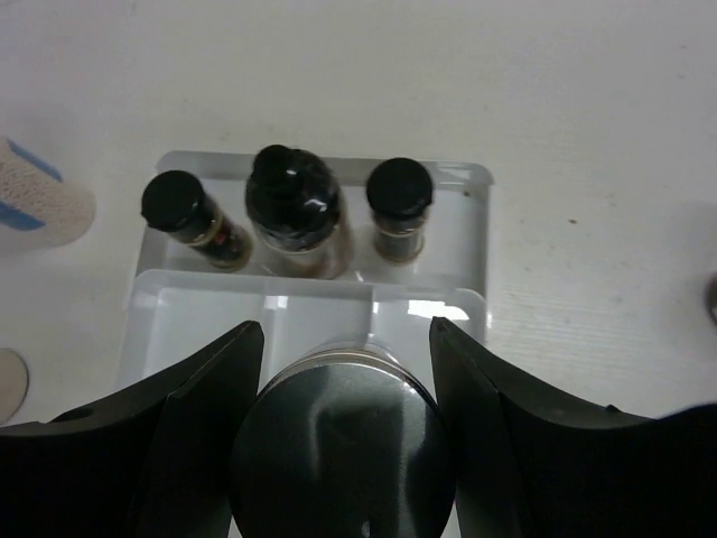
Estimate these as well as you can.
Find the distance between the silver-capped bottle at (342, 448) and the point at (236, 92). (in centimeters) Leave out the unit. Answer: 39.9
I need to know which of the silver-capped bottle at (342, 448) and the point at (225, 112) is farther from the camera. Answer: point at (225, 112)
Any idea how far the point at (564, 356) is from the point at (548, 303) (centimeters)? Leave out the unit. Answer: 4.2
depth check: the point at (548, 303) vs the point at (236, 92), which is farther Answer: point at (236, 92)
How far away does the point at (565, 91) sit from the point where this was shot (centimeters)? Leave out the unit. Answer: 39.0
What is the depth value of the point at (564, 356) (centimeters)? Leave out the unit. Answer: 33.2
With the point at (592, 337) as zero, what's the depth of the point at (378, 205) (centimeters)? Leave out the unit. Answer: -7.4
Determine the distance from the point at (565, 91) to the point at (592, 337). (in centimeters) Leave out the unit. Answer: 21.9
